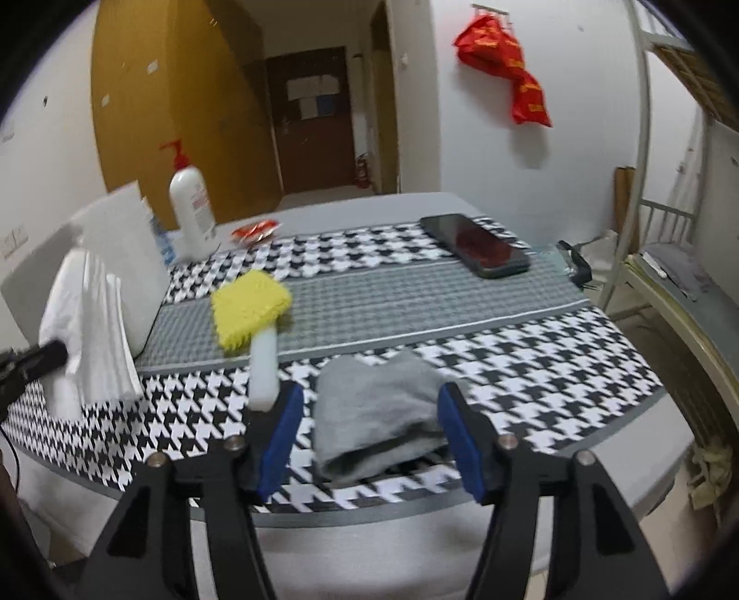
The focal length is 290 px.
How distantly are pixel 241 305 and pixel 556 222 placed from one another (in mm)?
1805

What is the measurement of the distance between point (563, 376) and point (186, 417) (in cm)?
28.6

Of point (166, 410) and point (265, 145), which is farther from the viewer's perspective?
point (265, 145)

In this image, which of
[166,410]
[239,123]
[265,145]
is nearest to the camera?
[166,410]

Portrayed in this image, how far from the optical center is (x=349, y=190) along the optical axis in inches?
135.44

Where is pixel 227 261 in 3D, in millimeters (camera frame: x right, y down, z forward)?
(-206, -76, 368)

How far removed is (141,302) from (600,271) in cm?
212.5

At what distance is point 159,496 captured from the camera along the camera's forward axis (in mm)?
47

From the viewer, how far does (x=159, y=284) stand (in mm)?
299

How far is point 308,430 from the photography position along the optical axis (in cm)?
16.5

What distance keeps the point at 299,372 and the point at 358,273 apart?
0.14m

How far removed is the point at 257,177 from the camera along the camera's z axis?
2415mm

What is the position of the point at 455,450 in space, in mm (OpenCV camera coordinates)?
(30, 48, 89)

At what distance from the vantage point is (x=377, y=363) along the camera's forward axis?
20.5cm

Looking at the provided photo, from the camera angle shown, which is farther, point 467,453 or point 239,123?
point 239,123

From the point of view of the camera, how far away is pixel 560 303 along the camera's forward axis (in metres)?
0.24

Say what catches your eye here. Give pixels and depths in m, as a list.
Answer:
- phone [475, 244]: 0.319 m
- desk [600, 350]: 0.186 m
- folded cloth [374, 415]: 0.137 m
- bench [577, 350]: 0.191 m
- pump bottle [191, 207]: 0.336 m
- sponge brush [251, 314]: 0.225 m

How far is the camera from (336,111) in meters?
2.97
